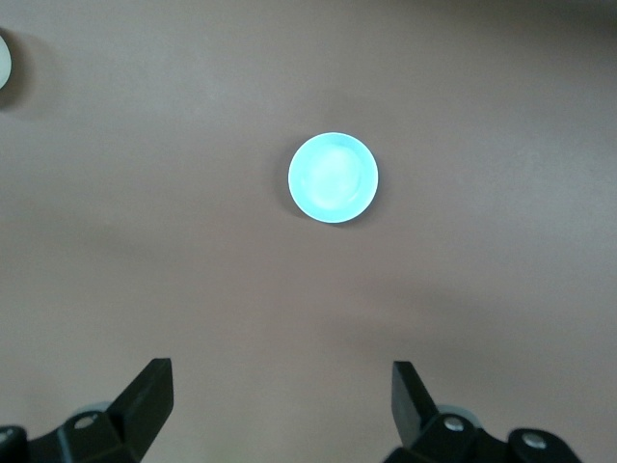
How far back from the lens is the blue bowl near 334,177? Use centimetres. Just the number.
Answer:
53.7
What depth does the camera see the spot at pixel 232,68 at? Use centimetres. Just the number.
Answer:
52.2
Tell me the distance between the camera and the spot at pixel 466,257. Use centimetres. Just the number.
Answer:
55.1
